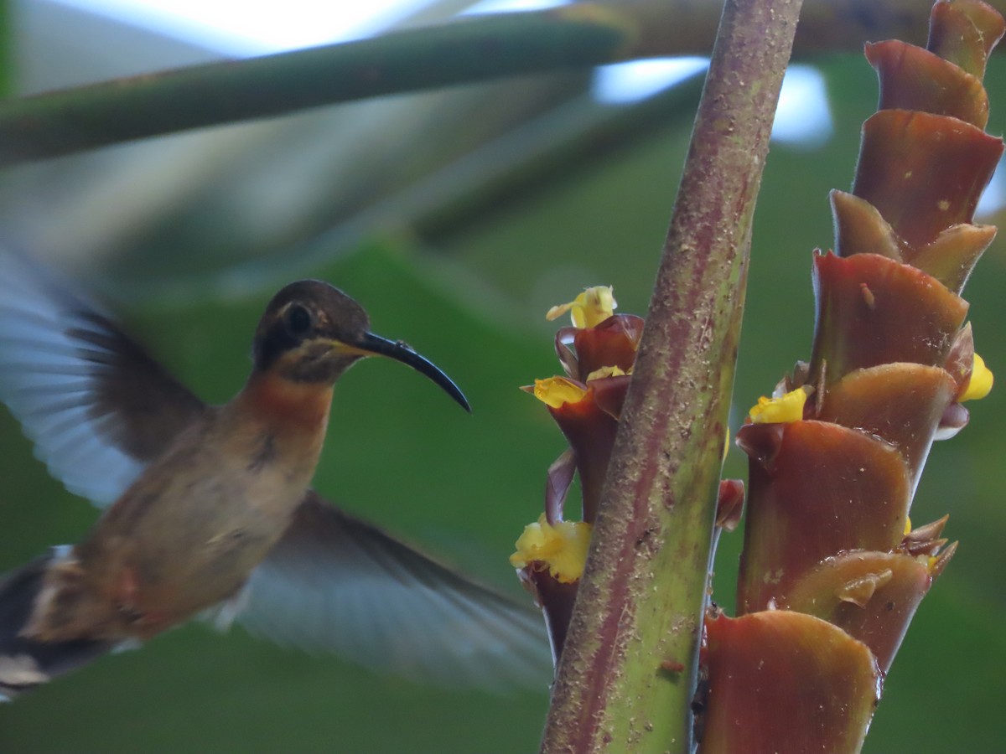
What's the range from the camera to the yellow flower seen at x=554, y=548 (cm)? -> 41.5 centimeters.
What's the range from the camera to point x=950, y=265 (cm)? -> 40.1 centimeters.
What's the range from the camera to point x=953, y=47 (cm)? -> 40.5 centimeters.
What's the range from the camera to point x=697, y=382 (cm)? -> 38.2 centimeters.
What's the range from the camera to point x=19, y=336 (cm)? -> 61.3 centimeters.
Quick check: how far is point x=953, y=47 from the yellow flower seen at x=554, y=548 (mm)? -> 141 millimeters.
